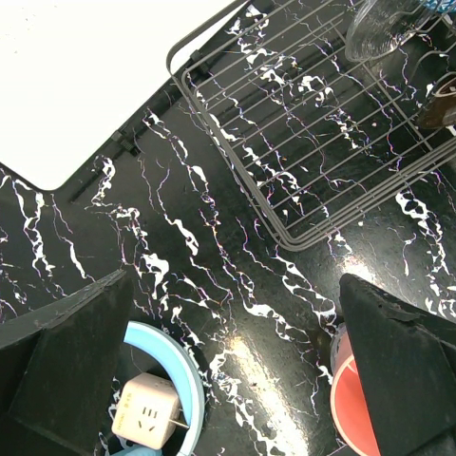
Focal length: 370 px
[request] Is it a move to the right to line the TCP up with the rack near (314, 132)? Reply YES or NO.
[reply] YES.
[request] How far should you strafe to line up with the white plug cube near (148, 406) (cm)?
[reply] 9.6 left
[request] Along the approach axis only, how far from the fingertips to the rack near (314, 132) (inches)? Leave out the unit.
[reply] 12.4
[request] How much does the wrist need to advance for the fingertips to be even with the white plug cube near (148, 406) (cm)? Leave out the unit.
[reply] 2.8
